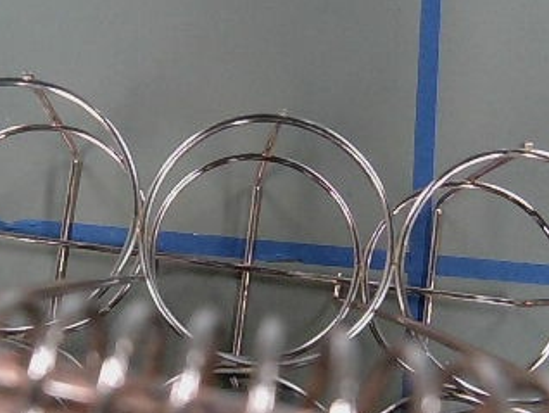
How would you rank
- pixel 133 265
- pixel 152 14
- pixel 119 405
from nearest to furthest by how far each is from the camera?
pixel 119 405
pixel 133 265
pixel 152 14

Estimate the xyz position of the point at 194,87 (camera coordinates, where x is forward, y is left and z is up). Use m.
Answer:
(0.391, 0.039, 0.058)

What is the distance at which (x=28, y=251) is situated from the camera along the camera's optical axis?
1.218 feet

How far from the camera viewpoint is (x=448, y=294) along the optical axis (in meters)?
0.381

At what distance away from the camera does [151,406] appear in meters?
0.063

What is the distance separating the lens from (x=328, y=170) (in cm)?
39.1

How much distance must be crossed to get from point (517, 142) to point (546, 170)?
0.77 inches

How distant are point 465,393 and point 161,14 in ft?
0.761

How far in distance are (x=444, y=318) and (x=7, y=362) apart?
13.33 inches

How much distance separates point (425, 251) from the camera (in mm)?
387

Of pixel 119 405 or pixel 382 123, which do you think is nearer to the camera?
pixel 119 405

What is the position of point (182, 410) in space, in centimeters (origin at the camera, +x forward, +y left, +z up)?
(6.3, 0.7, -1.6)

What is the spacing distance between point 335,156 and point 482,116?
0.076 meters

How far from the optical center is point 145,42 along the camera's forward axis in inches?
15.46

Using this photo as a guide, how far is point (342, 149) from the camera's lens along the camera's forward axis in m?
0.391

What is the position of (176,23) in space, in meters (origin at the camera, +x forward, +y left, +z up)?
(0.396, 0.048, 0.090)

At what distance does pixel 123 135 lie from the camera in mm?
384

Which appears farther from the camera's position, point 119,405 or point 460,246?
point 460,246

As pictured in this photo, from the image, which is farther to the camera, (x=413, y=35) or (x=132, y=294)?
(x=413, y=35)

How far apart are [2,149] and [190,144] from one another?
90 mm

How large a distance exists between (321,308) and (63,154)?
14.4cm

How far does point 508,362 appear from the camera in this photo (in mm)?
381

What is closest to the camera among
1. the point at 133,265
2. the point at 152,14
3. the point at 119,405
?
the point at 119,405
